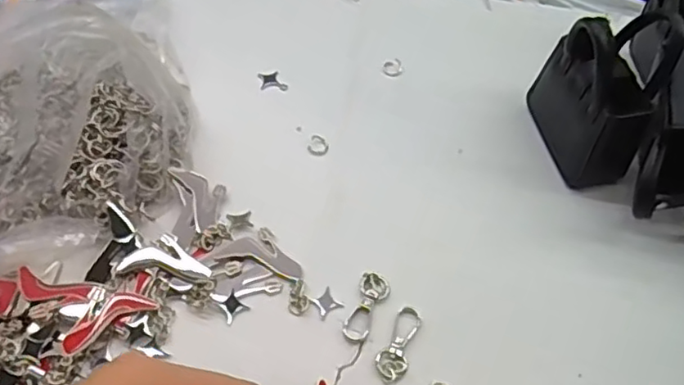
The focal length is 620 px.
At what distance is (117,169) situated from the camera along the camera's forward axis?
0.34m

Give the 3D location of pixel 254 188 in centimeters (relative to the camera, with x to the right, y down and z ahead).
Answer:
(-5.2, -0.2, 36.8)

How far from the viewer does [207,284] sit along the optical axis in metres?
0.33

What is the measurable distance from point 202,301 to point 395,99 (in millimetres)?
191

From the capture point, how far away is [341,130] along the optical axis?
0.41m

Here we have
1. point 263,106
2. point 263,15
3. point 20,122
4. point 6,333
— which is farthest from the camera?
point 263,15

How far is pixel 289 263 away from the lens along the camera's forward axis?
0.34m

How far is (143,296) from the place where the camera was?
31.9cm

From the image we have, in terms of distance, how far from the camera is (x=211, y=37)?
0.43 m

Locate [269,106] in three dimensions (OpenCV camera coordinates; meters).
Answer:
(-0.048, -0.057, 0.410)

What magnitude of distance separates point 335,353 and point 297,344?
0.02 meters

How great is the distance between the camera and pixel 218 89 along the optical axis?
0.41 m

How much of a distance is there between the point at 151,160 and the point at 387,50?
0.19 metres

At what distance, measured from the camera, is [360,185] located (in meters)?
0.38

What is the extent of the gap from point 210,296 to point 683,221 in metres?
0.28

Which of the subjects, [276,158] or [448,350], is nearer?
[448,350]

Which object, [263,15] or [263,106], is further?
[263,15]

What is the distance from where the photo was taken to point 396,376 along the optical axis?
0.30 m

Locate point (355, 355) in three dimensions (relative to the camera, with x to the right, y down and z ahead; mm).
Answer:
(7, 82, 311)

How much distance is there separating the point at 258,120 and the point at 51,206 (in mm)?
134

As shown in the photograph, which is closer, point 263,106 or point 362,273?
point 362,273

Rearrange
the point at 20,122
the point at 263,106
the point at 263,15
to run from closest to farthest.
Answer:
the point at 20,122
the point at 263,106
the point at 263,15

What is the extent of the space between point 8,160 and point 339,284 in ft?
0.65
